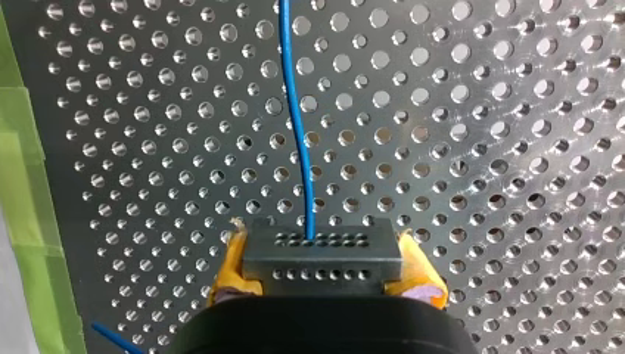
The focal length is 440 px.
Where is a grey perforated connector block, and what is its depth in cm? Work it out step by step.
Position in the image: (344, 263)
Edge pixels: (243, 258), (400, 258)
Size in the image = 400 − 243 = 157 px
Real size ≈ 3.9 cm
Distance = focal length × real size / size in the image = 440 × 3.9 / 157 = 10.9 cm
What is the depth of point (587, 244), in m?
0.25
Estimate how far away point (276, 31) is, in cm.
23.4
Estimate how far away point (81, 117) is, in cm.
27.2
